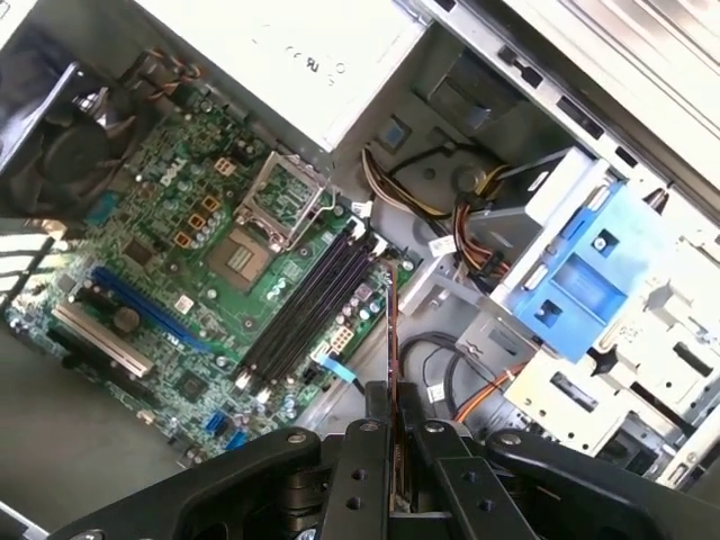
camera-to-blue drive bracket located at (586, 264) distance:
213 millimetres
camera-to-point (172, 183) distance:
352 millimetres
camera-to-point (491, 352) distance:
329 millimetres
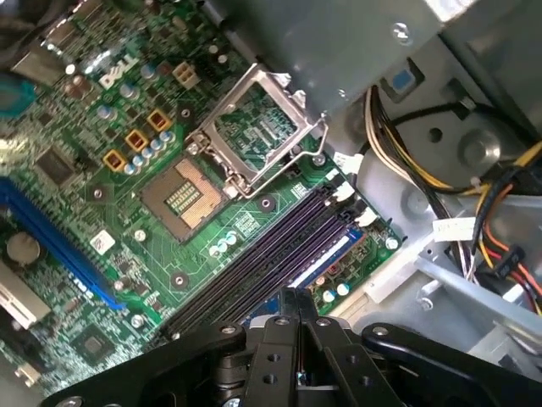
camera-to-open processor socket located at (255, 131) distance:
209 millimetres
camera-to-ram located at (326, 257) distance:
191 millimetres
camera-to-point (51, 189) distance:
208 millimetres
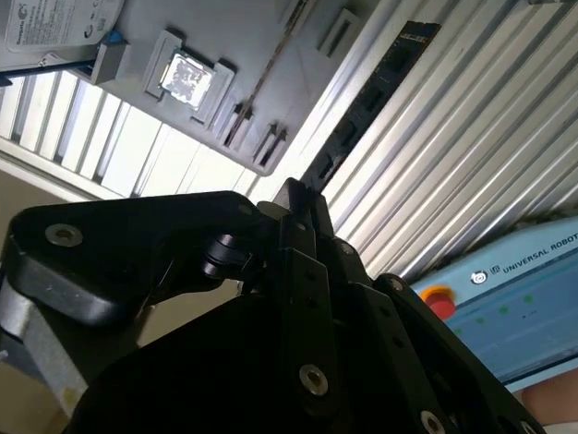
camera-to-point (55, 24) distance:
217 millimetres
camera-to-ram located at (367, 100) distance:
139 millimetres
camera-to-point (141, 31) distance:
292 millimetres
